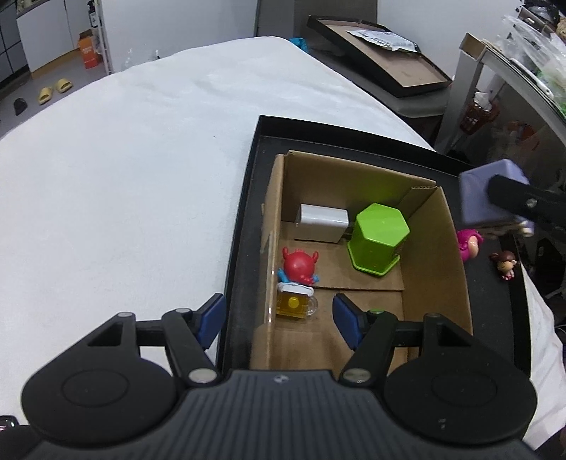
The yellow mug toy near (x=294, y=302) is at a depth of 21.5 centimetres.
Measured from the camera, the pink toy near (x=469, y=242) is 27.5 centimetres away.
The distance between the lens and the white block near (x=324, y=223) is 24.2 centimetres.
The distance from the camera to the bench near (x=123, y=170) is 29.8 centimetres.
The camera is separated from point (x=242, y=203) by 26.9 centimetres.
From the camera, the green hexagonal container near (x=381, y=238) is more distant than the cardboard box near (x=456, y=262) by 3.7 centimetres.
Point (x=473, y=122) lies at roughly 48.2 centimetres from the camera.
